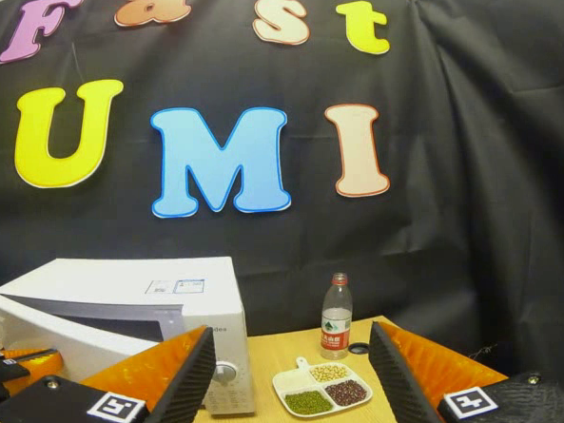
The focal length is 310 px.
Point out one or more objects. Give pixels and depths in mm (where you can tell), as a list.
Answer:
- door (56, 327)
- water bottle (334, 318)
- microwave (151, 288): 430 mm

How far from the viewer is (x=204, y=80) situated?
709mm

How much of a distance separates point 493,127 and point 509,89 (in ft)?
0.47

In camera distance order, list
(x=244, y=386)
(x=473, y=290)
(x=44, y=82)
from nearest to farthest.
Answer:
(x=244, y=386), (x=44, y=82), (x=473, y=290)

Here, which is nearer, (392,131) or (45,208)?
(45,208)

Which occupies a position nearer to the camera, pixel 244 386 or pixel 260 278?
pixel 244 386

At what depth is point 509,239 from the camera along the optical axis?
66.5 centimetres

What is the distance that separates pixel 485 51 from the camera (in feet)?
2.16

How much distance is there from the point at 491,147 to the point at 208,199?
80.0cm

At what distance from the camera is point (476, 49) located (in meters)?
0.69

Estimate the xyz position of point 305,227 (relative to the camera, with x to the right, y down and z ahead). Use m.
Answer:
(0.061, 0.047, 0.775)

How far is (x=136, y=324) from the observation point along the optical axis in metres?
0.35

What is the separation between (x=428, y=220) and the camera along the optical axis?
83.4cm

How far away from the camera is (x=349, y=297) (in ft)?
1.94

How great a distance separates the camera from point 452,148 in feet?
2.70

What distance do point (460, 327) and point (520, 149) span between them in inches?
24.66

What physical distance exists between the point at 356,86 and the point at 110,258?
2.806ft

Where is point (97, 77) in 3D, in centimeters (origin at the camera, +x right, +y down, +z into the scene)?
(-49.3, -39.8, 62.7)
